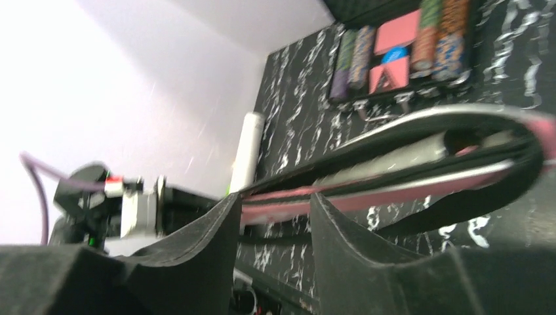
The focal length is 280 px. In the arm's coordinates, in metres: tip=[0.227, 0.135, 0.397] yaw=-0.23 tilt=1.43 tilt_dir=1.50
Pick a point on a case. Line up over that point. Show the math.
Case: pixel (427, 88)
Where the gripper would land: (498, 266)
Offset right in the picture: about -0.003 m
Offset up in the picture: about 0.284 m
Picture right, in the arm's axes = (cos(yaw), sin(yaw)) = (cos(-0.23), sin(-0.23)) = (0.974, -0.228)
Picture up, in the arm's axes = (-sin(yaw), cos(yaw)) = (0.228, 0.974)
Move = offset right * picture right + offset up * picture up = -0.003 * (0.974, -0.228) + 0.284 * (0.228, 0.974) = (0.062, 0.277) m
Target = tip + move = (0.227, 0.135) + (0.062, 0.277) = (0.289, 0.412) m
Length of the move = sqrt(0.062^2 + 0.277^2) = 0.284 m
Lined up already (within 0.02 m)? 0.284 >= 0.02, so no
